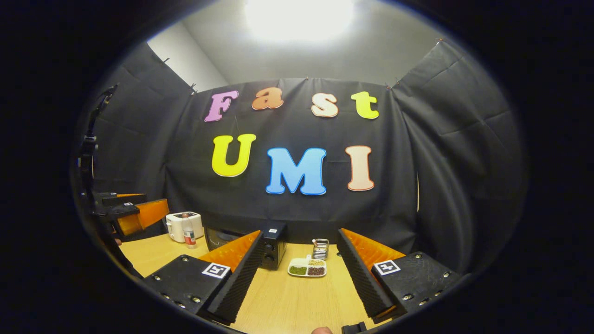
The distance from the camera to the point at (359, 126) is 895 mm.
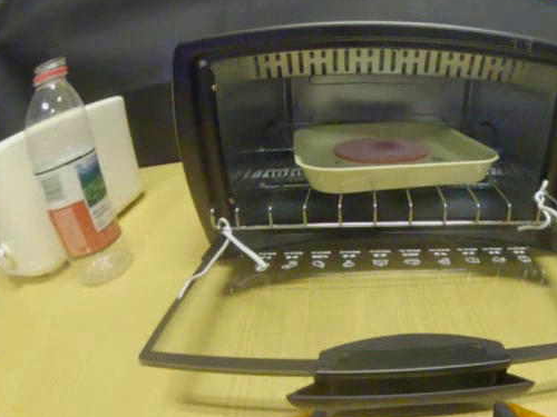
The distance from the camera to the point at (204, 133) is 262 mm.
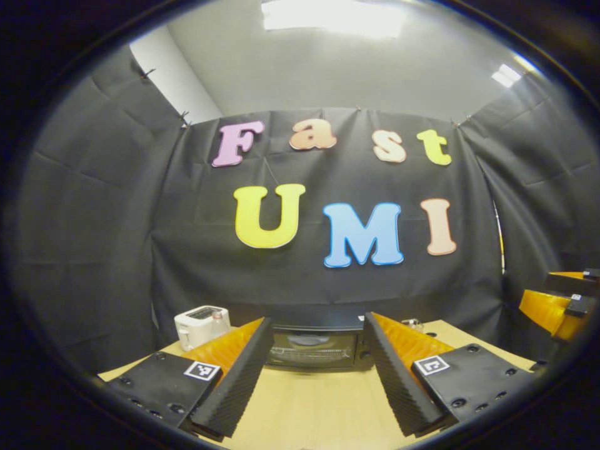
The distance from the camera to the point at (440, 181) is 904 mm.
